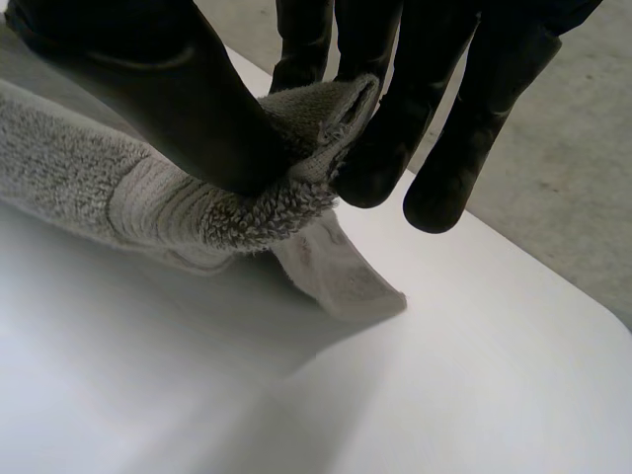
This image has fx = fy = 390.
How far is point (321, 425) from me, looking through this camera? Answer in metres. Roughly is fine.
0.28 m.
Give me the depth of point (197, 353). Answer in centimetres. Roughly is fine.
28 cm.
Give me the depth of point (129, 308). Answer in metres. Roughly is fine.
0.29 m.
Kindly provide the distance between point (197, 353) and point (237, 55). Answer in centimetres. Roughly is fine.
73 cm.
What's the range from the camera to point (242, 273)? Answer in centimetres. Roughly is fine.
36 cm.
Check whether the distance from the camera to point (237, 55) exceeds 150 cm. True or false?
False.
